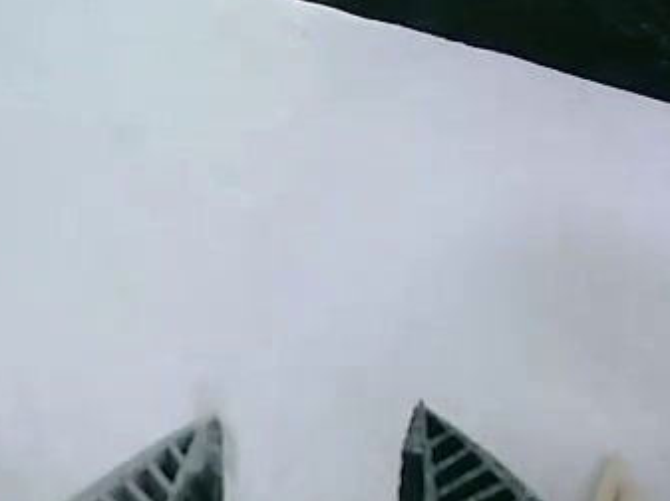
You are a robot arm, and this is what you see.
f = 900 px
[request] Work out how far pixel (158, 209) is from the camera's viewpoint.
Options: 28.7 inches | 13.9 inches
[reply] 13.9 inches
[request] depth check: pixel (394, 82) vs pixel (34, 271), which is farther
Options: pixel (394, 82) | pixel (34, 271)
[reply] pixel (394, 82)
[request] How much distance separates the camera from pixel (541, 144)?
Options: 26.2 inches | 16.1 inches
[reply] 16.1 inches
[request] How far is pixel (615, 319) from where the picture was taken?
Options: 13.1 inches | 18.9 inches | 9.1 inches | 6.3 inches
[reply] 13.1 inches
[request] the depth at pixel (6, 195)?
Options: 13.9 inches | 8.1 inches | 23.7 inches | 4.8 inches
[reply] 13.9 inches
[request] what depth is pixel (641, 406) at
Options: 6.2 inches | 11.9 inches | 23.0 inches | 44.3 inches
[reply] 11.9 inches
